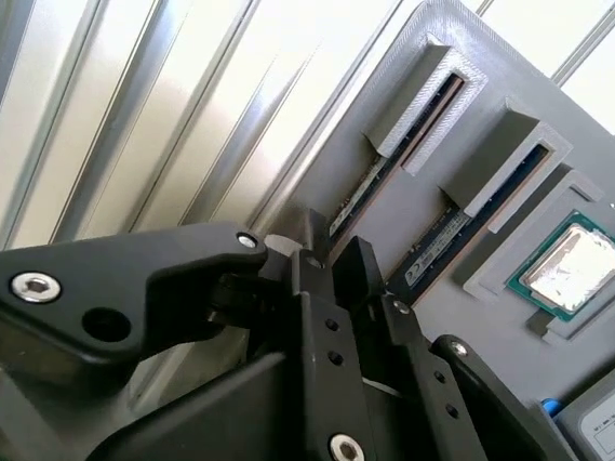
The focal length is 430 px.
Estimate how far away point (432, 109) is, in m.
0.12
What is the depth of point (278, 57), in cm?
14.2
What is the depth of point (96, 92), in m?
0.15
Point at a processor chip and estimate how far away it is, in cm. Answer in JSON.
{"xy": [578, 259], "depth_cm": 16.1}
